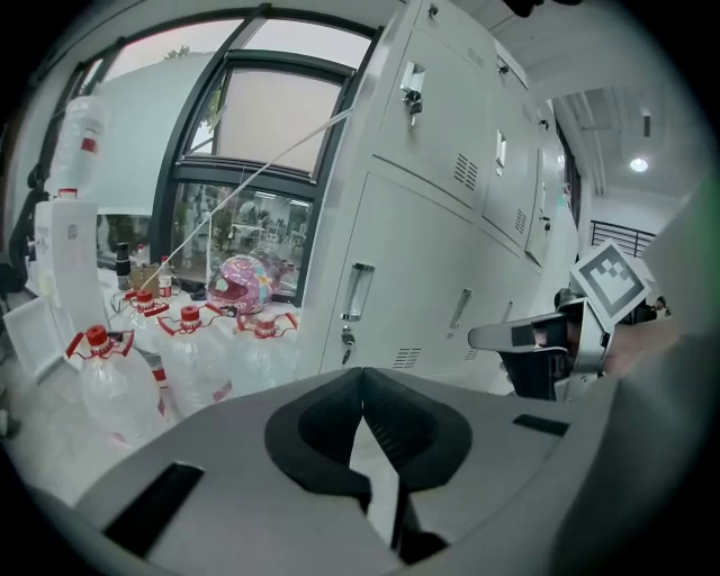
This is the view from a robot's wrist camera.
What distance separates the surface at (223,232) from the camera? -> 33.7 in
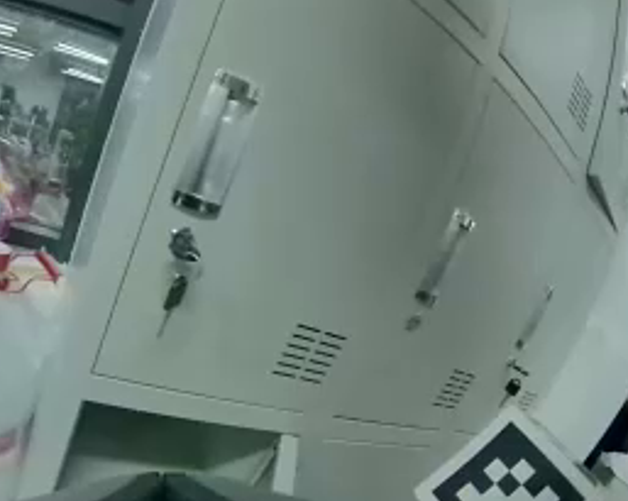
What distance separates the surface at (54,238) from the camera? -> 33.4 in
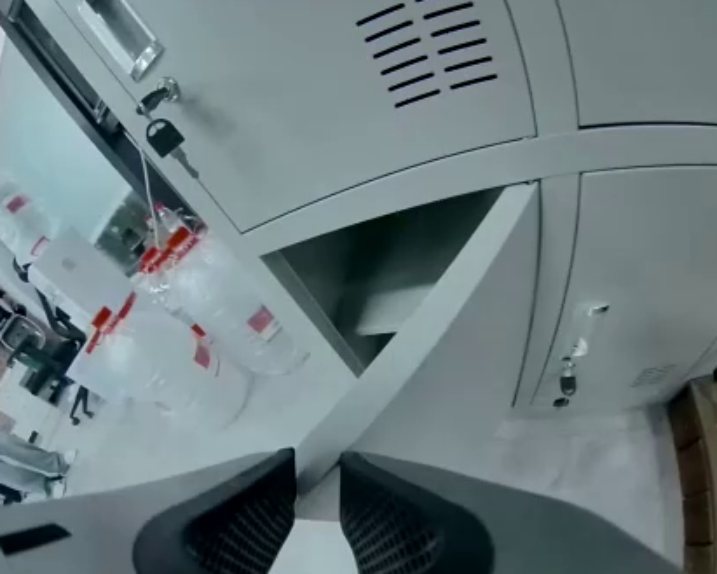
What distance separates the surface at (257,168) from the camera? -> 8.1 in
